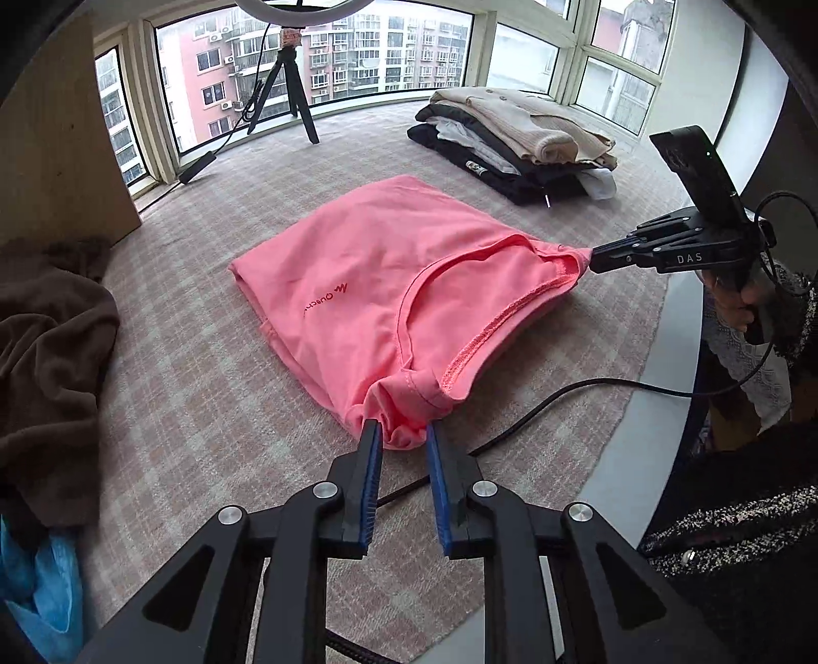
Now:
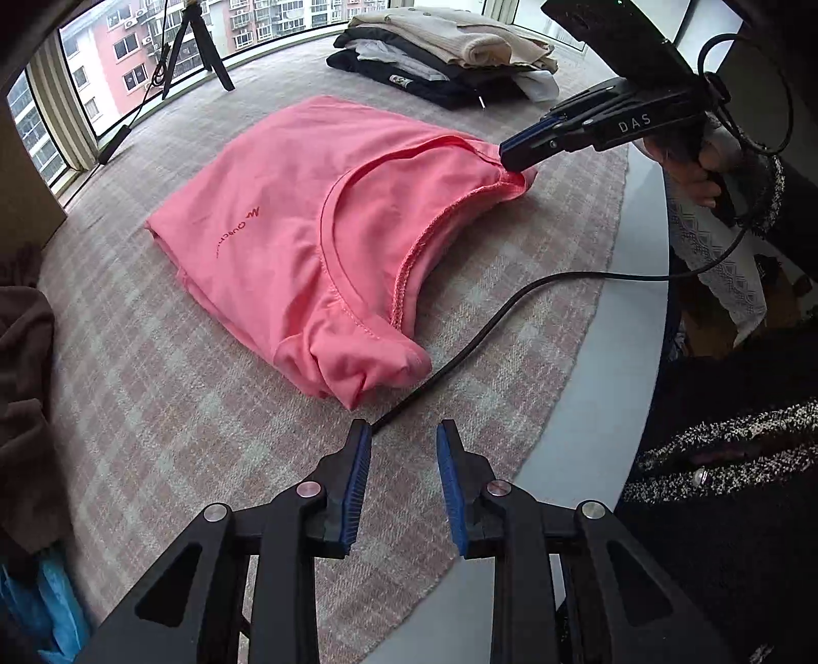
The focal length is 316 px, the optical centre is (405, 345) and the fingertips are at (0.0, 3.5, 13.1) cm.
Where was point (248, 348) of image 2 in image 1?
[324, 408]
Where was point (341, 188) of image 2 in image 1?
[422, 282]
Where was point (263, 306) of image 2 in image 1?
[342, 375]
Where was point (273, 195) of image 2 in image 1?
[361, 275]
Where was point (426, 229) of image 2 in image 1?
[489, 324]
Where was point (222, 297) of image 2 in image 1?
[306, 359]
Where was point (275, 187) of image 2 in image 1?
[362, 267]
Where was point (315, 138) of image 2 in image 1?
[401, 223]
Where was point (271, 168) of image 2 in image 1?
[359, 246]
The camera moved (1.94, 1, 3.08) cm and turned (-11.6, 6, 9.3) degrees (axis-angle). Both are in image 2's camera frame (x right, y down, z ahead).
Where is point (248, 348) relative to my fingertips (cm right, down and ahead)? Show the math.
Match in image 1: (324, 408)
Lens distortion: too large to triangulate
Depth by eye ≈ 15.5 cm
Right of the camera ≈ -8.4 cm
Down from the camera ≈ 0.1 cm
From the fingertips = (right, down, depth) − fingertips = (-8.4, 0.1, 15.5) − (0.0, 3.5, 13.1) = (-8.4, -3.4, 2.4) cm
Between the fingers? no
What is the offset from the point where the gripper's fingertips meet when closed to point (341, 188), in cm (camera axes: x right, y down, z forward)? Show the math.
Match in image 1: (422, 282)
Lens distortion: too large to triangulate
Depth by eye ≈ 17.5 cm
Right of the camera ≈ -3.9 cm
Down from the camera ≈ -9.8 cm
From the fingertips = (right, down, depth) − fingertips = (-3.9, -9.8, 17.5) − (0.0, 3.5, 13.1) = (-3.9, -13.3, 4.4) cm
Between the fingers? no
